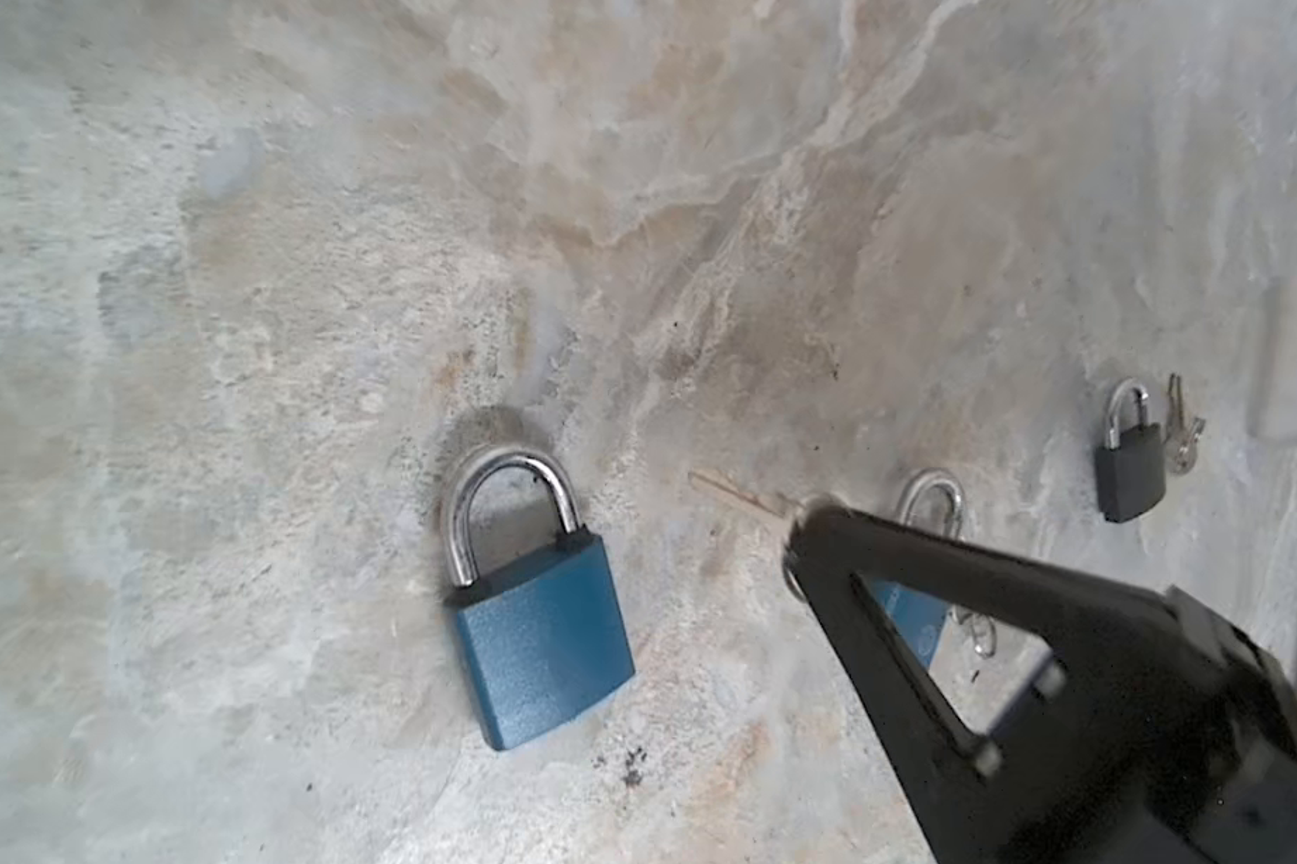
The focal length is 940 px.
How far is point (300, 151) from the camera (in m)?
0.212
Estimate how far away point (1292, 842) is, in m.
0.149
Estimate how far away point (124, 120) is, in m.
0.194
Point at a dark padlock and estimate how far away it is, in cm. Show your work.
Position in the image: (1131, 442)
Endpoints: (1130, 379), (1130, 519)
Apparent size = 519 − 379 = 140 px
True size ≈ 5.3 cm
Distance = focal length × true size ÷ apparent size = 940 × 5.3 ÷ 140 = 35.6 cm
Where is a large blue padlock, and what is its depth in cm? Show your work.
Position in the image: (540, 625)
Endpoints: (489, 449), (566, 719)
Apparent size = √((566 − 489)² + (719 − 449)²) = 281 px
True size ≈ 6.9 cm
Distance = focal length × true size ÷ apparent size = 940 × 6.9 ÷ 281 = 23.1 cm
